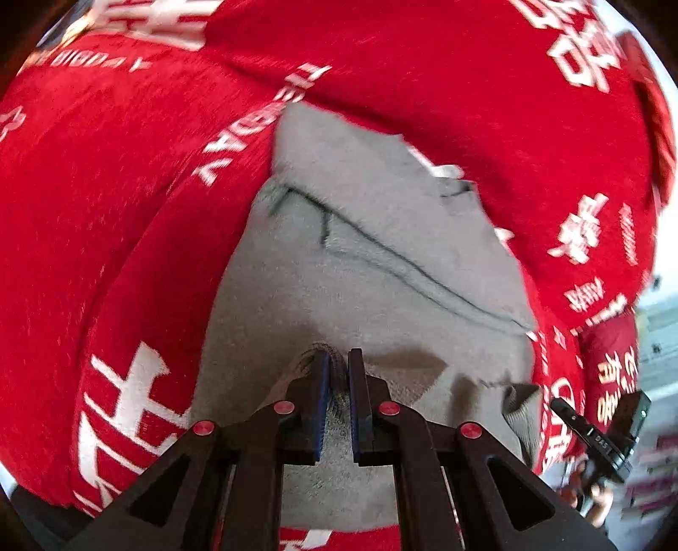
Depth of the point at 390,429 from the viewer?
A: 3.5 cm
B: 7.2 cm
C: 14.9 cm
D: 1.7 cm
B
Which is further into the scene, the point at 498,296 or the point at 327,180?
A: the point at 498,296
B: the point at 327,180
A
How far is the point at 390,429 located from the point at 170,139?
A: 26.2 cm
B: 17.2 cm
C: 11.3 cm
A
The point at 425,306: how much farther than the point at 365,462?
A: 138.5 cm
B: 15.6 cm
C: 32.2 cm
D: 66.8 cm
B
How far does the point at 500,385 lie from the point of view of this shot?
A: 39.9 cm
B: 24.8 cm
B
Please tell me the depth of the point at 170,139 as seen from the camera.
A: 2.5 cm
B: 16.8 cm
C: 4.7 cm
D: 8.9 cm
B
